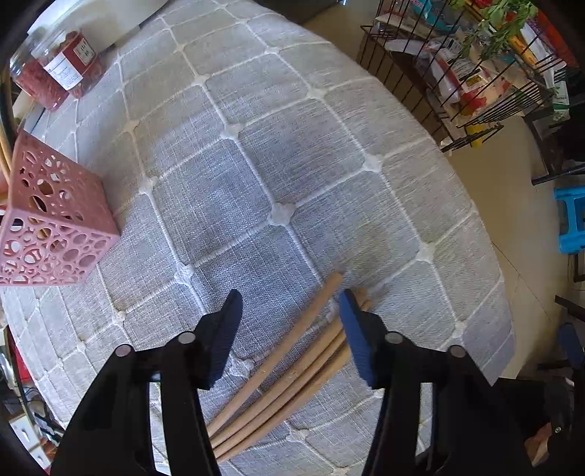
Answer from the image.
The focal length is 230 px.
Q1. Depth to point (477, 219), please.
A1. 14.1 cm

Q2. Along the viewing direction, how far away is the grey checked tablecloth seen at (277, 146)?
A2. 14.2 cm

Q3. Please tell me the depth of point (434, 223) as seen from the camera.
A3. 13.8 cm

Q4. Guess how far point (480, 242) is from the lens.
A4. 13.8 cm

